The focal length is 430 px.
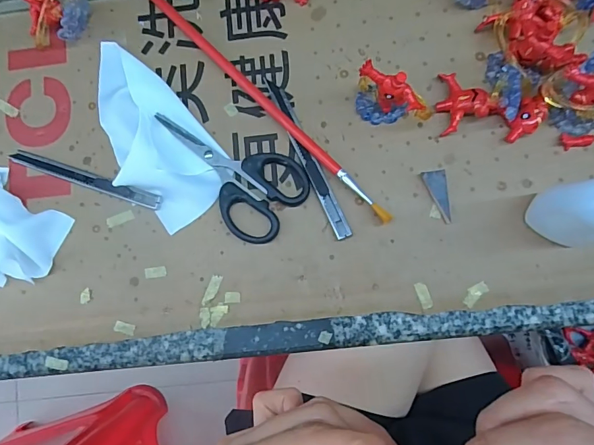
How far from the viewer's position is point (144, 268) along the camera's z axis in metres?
0.310

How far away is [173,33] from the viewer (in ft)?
1.129

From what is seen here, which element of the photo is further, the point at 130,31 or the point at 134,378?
the point at 134,378

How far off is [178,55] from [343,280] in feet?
0.717

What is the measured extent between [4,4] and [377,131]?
1.038 feet

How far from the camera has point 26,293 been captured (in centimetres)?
30.6

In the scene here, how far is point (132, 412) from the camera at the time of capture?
0.917 m

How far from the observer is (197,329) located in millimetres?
312

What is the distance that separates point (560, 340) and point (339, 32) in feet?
1.238

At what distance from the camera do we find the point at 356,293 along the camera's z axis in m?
0.308

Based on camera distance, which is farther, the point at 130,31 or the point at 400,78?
the point at 130,31

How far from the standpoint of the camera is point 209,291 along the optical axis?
12.08 inches

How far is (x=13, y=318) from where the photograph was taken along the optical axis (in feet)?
0.998

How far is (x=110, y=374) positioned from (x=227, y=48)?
1055 mm

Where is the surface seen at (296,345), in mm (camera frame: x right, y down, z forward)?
(-1, 91, 309)

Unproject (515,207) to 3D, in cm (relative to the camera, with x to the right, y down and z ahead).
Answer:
(15.4, -1.0, 31.6)

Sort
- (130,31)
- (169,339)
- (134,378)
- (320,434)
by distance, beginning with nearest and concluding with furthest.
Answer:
(320,434), (169,339), (130,31), (134,378)

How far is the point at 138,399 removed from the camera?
38.20 inches

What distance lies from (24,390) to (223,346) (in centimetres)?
104.3

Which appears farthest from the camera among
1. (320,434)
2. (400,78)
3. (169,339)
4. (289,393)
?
(169,339)

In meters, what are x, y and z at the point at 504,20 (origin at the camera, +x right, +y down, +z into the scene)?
(0.144, -0.141, 0.320)

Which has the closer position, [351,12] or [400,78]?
[400,78]
